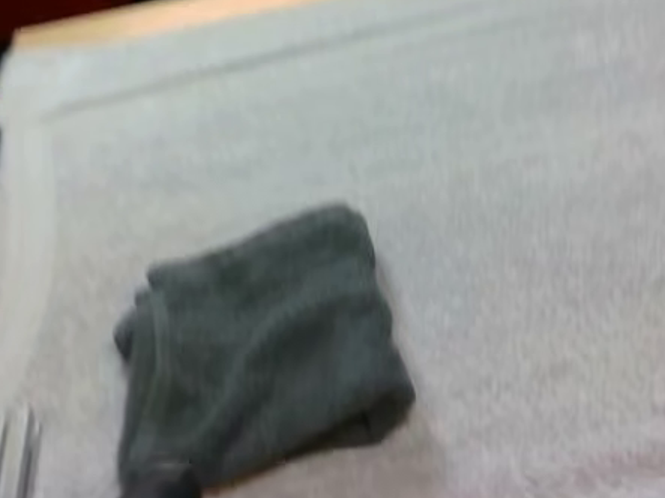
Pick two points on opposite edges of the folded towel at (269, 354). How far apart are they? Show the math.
Physical size ~ 13.6 cm
Opposite edges: (125, 406), (389, 311)
Apparent size = sqrt((389 - 125)**2 + (406 - 311)**2) = 281 px
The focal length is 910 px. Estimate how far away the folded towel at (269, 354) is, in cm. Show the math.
Distance from the camera = focal length * physical size / apparent size = 910 * 13.6 / 281 = 44.0 cm
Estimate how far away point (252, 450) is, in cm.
42.4
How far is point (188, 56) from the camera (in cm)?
69.4
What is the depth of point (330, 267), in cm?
48.4
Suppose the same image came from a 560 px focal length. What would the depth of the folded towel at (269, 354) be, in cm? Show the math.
Distance from the camera = focal length * physical size / apparent size = 560 * 13.6 / 281 = 27.1 cm
